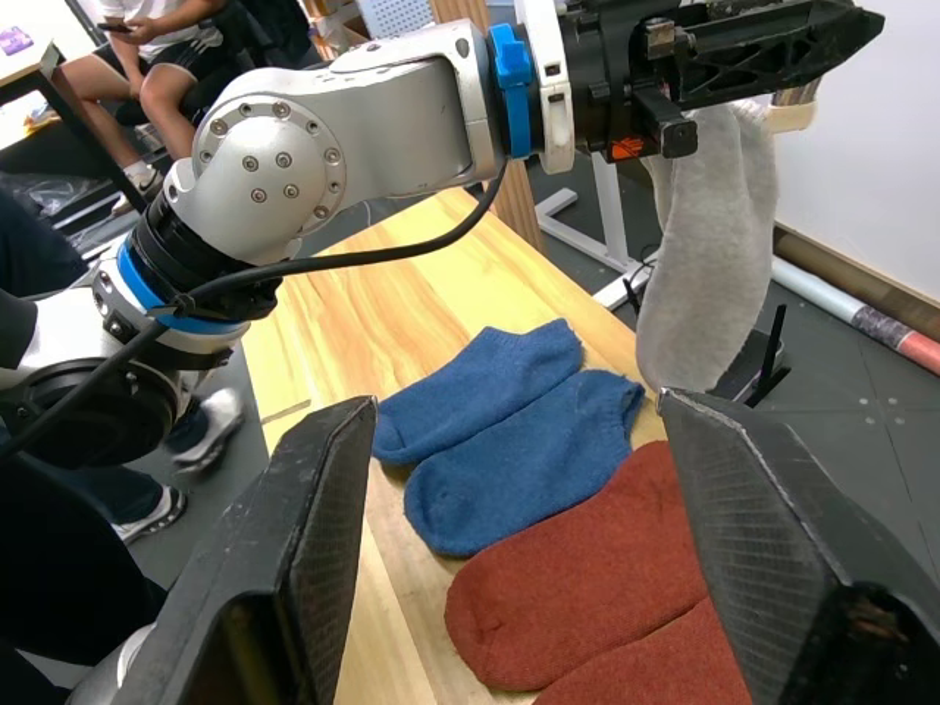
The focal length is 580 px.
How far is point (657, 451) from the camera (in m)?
0.337
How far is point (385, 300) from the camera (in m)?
0.562
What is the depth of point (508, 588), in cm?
31.1
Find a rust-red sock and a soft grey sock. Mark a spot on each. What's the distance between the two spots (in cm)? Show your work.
Rust-red sock: pixel (579, 586), depth ≈ 30.5 cm
Soft grey sock: pixel (716, 194), depth ≈ 26.9 cm
Difference in the image plane ≈ 20.6 cm
Depth difference = 30.5 − 26.9 = 3.6 cm
Distance = √(difference in the image plane² + depth difference²) = √(20.6² + 3.6²) = 20.9 cm
